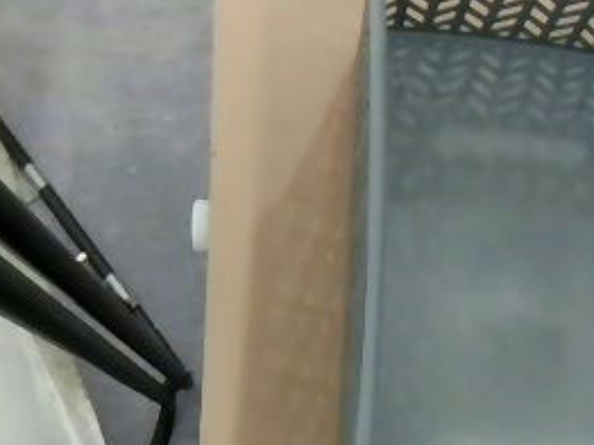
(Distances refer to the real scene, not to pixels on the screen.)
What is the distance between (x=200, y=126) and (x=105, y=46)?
228 millimetres

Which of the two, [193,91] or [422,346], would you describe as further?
[193,91]

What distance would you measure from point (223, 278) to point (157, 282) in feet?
2.993

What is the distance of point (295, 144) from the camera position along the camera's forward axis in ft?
1.376

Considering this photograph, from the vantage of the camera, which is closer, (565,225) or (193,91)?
(565,225)

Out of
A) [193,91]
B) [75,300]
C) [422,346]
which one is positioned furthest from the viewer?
[193,91]

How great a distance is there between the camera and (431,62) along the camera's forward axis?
1.422ft

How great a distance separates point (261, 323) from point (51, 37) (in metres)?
1.150

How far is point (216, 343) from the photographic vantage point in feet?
1.269

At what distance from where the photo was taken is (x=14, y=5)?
141.4 centimetres

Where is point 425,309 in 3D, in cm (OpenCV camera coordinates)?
(6.3, 4.1, 39.6)

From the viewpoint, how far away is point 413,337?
392 mm

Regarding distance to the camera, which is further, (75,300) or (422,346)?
(75,300)

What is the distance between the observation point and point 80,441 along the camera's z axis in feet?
3.654

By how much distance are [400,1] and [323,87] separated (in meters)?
0.061

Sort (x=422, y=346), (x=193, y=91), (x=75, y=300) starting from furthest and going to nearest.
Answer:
(x=193, y=91)
(x=75, y=300)
(x=422, y=346)

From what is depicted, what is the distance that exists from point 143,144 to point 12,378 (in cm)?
53.2

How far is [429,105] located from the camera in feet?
1.399

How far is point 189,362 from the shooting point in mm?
1254

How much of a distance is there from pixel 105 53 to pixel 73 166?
0.707 feet

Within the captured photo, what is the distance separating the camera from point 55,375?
1139mm

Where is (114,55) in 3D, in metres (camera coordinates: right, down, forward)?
(-0.307, -0.294, 1.390)

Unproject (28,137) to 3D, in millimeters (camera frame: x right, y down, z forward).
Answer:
(-450, -152, 1345)
